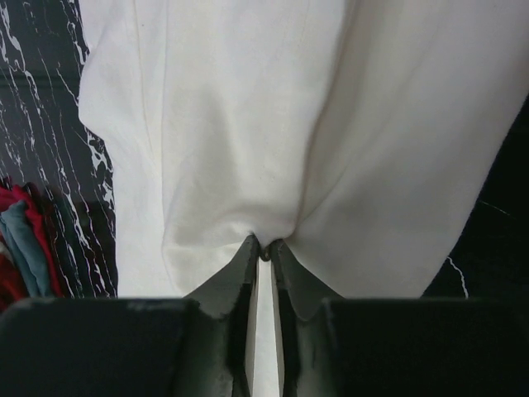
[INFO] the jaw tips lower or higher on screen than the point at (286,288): higher
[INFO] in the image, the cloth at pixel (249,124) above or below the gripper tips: above
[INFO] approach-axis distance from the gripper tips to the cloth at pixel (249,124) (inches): 1.5
